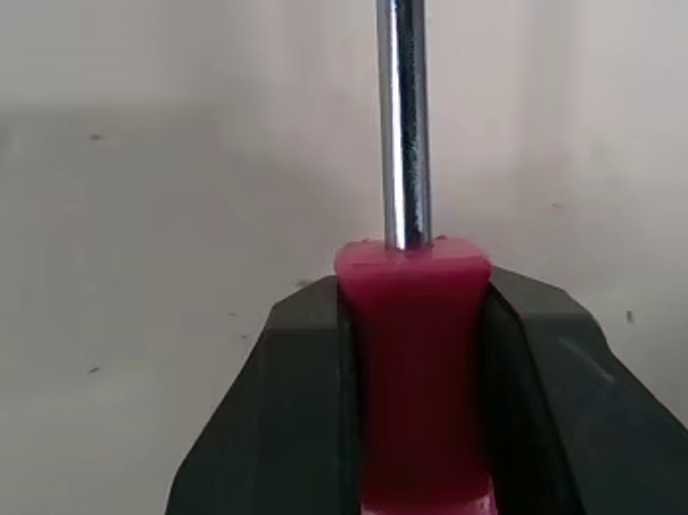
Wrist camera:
the screwdriver at (413, 335) depth from viewpoint	8.7 centimeters.
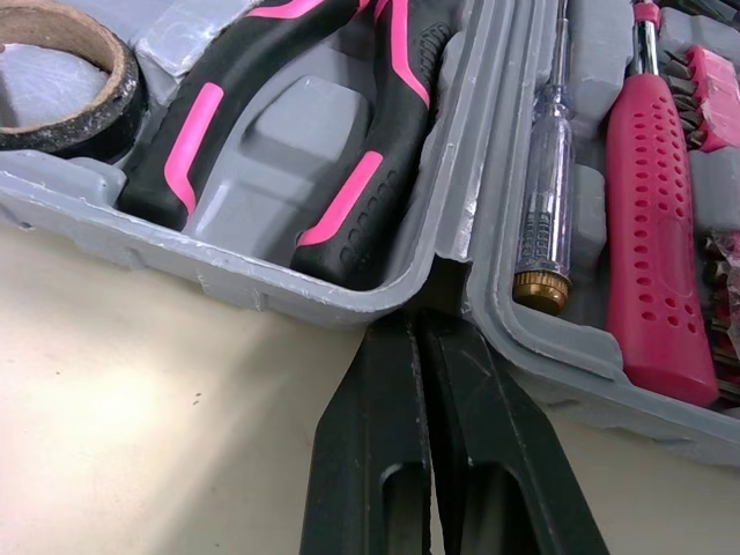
the tape roll at (69, 69) depth from viewpoint	9.5 centimeters.
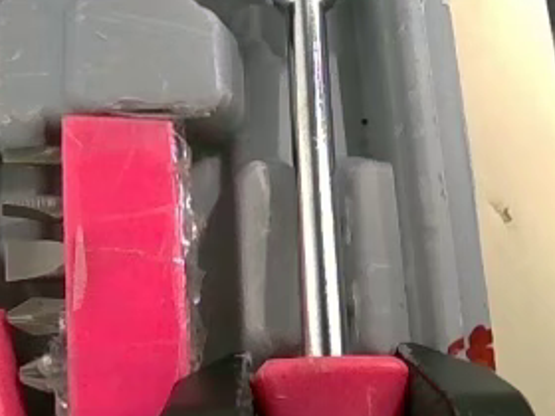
the red bit holder at (123, 286) depth from viewpoint	9.7 centimeters.
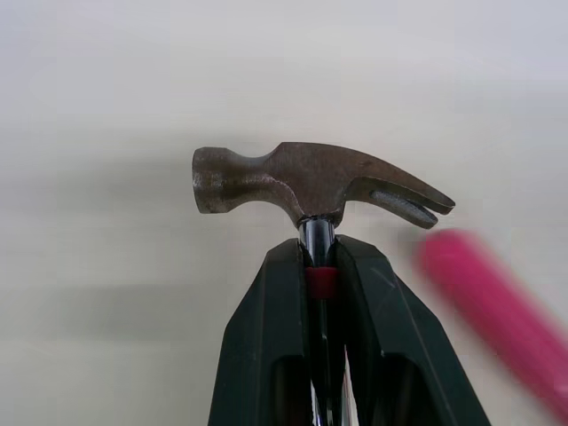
the spot at (330, 375) depth from viewpoint	7.8 centimeters.
